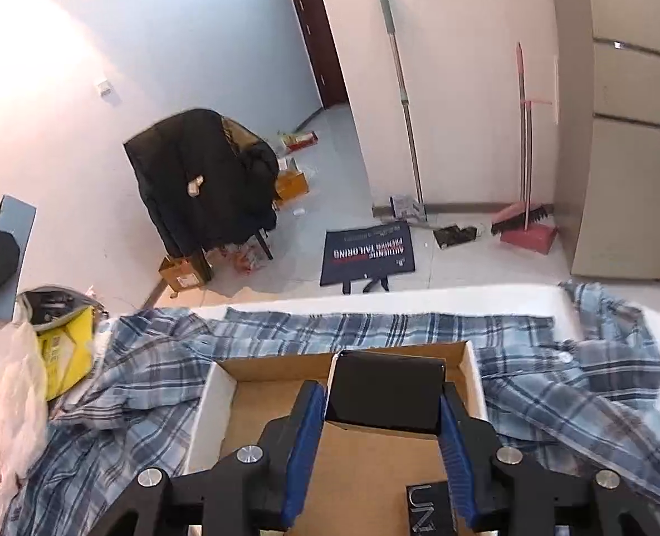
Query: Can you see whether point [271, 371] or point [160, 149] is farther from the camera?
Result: point [160, 149]
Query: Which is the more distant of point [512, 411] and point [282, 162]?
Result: point [282, 162]
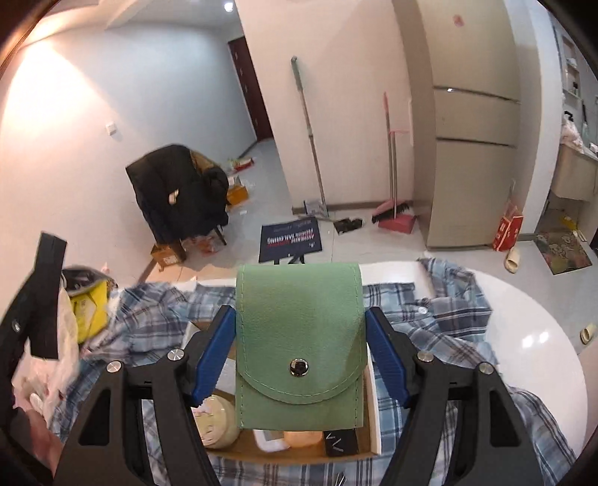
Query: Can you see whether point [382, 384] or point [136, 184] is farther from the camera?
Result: point [136, 184]
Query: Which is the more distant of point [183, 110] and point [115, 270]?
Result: point [183, 110]
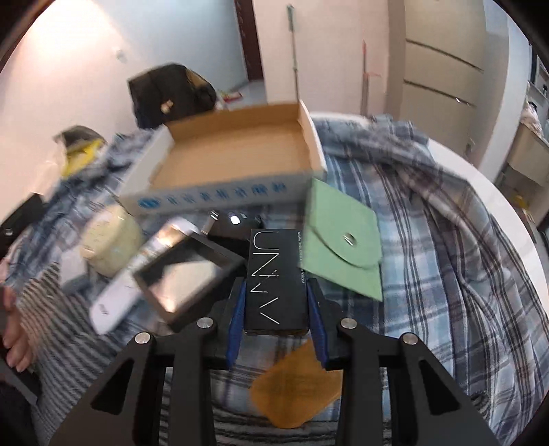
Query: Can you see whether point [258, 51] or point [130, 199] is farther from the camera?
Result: point [258, 51]
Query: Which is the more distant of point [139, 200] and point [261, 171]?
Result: point [261, 171]
